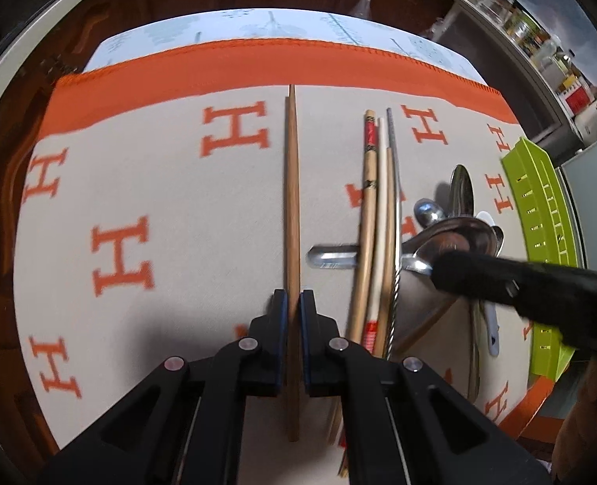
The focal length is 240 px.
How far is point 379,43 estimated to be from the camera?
0.764ft

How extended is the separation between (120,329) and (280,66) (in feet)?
0.784

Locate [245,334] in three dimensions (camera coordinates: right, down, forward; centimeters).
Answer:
(-2.9, 5.1, 12.6)

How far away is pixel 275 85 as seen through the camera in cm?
17.0

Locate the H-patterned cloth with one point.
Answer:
[144,180]

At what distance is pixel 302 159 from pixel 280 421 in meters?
0.168

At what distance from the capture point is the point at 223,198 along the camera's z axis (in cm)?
14.1

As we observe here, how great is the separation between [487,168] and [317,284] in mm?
237

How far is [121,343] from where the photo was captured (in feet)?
0.356

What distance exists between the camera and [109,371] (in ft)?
0.334

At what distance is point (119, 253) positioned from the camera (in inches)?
4.75

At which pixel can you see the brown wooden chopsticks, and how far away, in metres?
(291, 220), 0.142 metres

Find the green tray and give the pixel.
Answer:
[545, 227]

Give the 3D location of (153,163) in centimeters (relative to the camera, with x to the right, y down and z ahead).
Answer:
(-9.8, -5.2, 13.7)

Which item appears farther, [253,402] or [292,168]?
[292,168]

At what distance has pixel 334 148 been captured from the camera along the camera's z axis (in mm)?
164

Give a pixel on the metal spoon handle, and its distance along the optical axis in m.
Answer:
(332, 257), 0.144 m

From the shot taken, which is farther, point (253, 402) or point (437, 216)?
point (437, 216)

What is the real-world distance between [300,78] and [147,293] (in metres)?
0.202

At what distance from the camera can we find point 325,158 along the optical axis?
6.32 inches

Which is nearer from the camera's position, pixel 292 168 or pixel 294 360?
pixel 294 360
